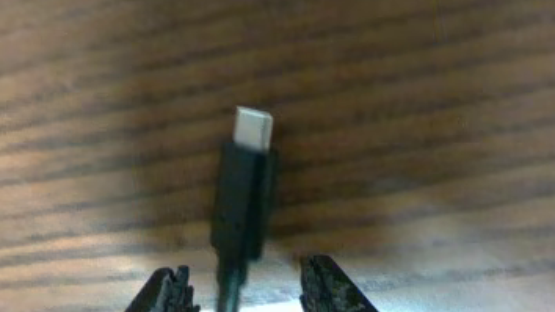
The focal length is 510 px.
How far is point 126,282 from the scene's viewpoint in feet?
0.38

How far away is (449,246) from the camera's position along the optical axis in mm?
109

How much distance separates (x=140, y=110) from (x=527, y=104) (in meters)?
0.08

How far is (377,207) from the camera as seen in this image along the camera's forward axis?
0.11 metres

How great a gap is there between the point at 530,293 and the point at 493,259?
0.01 metres

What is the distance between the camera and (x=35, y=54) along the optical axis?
0.11 meters

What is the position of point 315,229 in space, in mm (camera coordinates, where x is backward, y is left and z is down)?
(-109, -8, 15)

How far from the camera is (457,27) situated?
100 mm

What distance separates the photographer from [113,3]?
0.337ft

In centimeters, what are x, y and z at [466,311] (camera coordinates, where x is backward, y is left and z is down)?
(-11.1, -3.8, 3.2)

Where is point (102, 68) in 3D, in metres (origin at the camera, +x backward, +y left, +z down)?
(-0.105, 0.038, -0.019)

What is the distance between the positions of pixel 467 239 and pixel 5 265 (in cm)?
10.3

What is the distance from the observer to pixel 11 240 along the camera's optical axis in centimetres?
11.4

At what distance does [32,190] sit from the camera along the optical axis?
0.11 metres

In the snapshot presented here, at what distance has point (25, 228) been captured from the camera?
11.4cm

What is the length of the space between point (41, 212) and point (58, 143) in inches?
0.67

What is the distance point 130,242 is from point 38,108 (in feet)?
0.12
